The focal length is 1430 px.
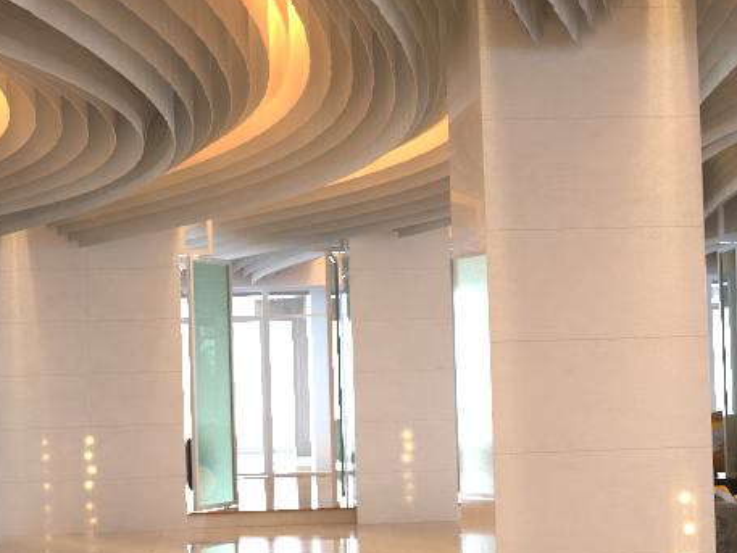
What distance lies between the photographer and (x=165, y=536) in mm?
16648

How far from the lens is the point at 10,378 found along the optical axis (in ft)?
57.1

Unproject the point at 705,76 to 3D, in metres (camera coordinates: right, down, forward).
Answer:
(2.23, -1.32, 9.60)

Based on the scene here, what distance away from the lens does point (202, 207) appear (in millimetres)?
15123

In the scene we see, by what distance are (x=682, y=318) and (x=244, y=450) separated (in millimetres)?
17492

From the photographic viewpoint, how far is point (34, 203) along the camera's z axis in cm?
1380

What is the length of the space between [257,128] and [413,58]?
4.30 meters

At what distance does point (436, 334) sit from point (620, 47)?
9.67 metres

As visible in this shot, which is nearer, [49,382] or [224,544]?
[224,544]

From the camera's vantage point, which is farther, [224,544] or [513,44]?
[224,544]

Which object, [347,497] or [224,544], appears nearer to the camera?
[224,544]

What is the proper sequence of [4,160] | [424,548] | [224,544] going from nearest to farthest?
1. [4,160]
2. [424,548]
3. [224,544]

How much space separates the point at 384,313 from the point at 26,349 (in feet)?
14.5

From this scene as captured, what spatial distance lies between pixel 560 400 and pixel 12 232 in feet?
30.8

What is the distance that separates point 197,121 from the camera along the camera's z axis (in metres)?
11.9

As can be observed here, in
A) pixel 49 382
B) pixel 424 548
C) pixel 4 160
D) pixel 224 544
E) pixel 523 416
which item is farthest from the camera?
pixel 49 382

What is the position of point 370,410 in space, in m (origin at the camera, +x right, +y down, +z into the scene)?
(0.02, 1.65, 17.48)

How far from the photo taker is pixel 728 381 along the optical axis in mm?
19002

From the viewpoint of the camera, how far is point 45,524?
17.3 m

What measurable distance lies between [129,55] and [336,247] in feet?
31.7

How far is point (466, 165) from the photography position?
864 cm

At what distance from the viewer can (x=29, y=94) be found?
1060cm

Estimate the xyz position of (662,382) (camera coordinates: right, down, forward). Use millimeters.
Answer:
(1652, 602, 8060)
